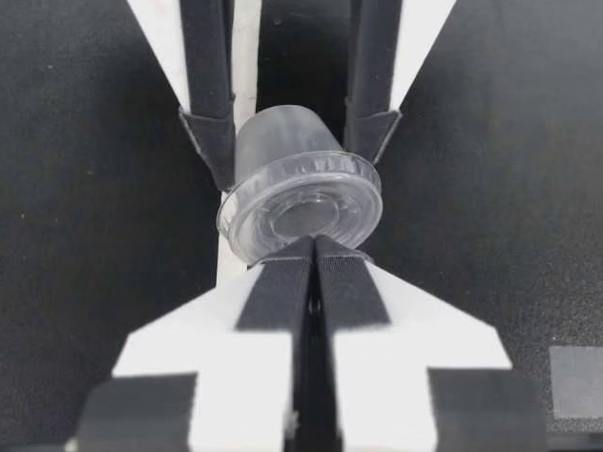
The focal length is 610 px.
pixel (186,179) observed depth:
193 mm
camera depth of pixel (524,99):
204 mm
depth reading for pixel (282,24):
206 mm
